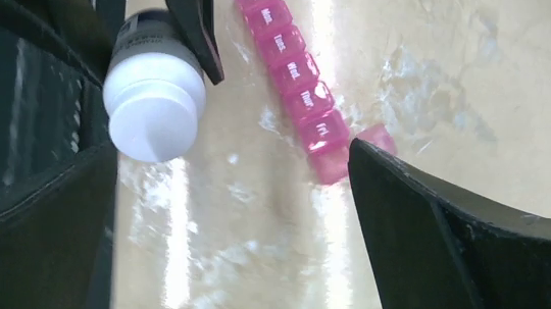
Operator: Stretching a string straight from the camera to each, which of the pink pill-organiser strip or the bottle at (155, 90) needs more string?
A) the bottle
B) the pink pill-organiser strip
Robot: B
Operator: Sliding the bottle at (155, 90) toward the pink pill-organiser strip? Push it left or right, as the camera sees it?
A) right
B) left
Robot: A
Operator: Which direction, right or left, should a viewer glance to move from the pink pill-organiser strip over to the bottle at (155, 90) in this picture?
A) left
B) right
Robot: A
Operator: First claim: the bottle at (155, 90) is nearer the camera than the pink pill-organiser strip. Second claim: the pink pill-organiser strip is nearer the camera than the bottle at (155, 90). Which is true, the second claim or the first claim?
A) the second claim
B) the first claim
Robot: B
